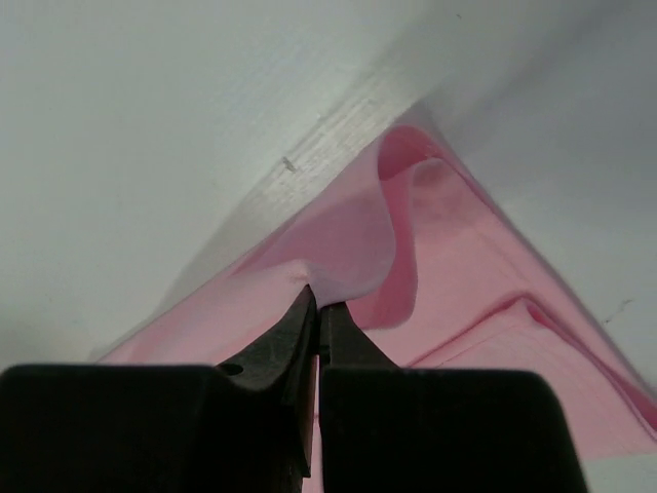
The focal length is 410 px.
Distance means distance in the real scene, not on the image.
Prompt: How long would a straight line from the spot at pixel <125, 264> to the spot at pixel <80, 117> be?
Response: approximately 11.1 cm

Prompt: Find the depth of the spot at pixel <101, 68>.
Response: approximately 22.4 cm

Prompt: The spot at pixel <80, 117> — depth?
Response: approximately 24.8 cm

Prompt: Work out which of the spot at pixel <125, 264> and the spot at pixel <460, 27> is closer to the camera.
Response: the spot at pixel <460, 27>

